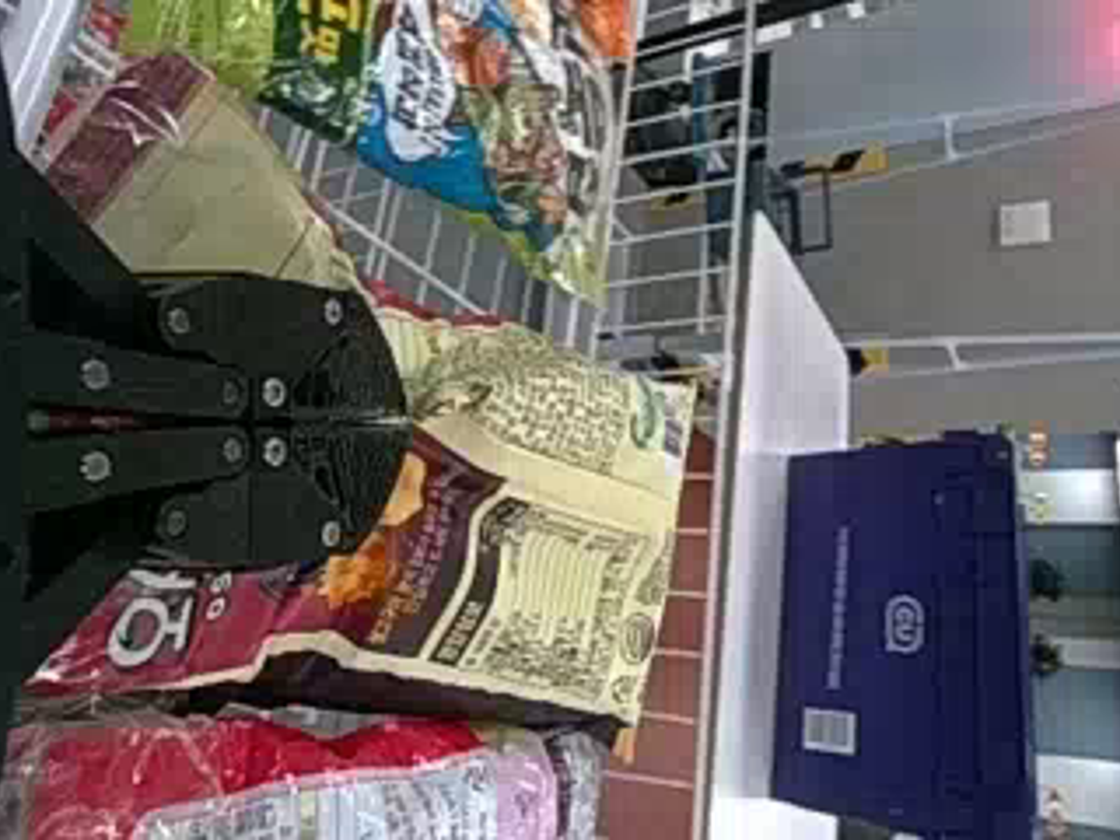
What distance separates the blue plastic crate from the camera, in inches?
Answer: The blue plastic crate sits about 38.5 in away.
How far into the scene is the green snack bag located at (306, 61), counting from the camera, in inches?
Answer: It's about 9.3 in away.
